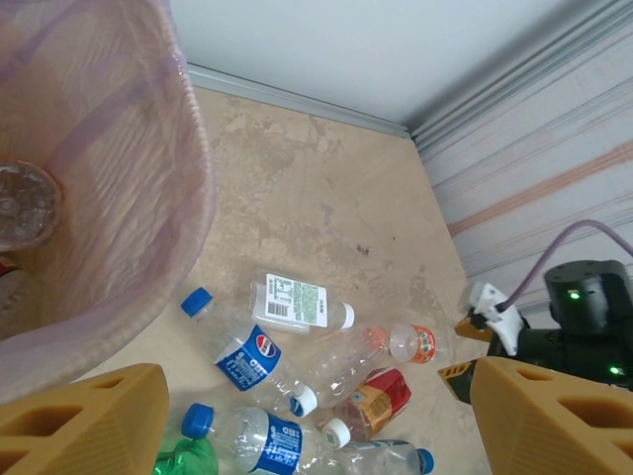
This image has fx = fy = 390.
[request] How far apart sideways are the gripper tips and the blue-capped bottle located at (255, 365), and in what direction? (in centimeters) Return JSON. Count right as positive.
[reply] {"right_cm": -6.1}
[request] How far apart sideways are the gripper tips and the bin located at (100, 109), and in what direction? (in centimeters) Return JSON. Count right as positive.
[reply] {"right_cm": -11.4}
[request] How far apart sideways are the gripper tips and the green bottle located at (192, 457), and in what direction? (in centimeters) Return JSON. Count right as positive.
[reply] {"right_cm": -10.5}
[request] Quick check: fingertips to the blue-capped bottle located at (255, 365), along the approach axis, how far? (in centimeters) Return JSON.
[reply] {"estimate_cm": 22.5}
[request] Would the hand remain short of the bin following a 30 cm forward move along its axis? Return JSON.
[reply] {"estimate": false}
[request] how far ahead of the gripper tips is the green bottle located at (192, 457) along its axis
(in centimeters) Return JSON.
[reply] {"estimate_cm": 14.1}
[request] How much do I need to move up or down, in my own frame, to center the gripper on the green bottle located at (192, 457)? (in centimeters) Return JSON. Positive means down.
[reply] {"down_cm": 24.4}
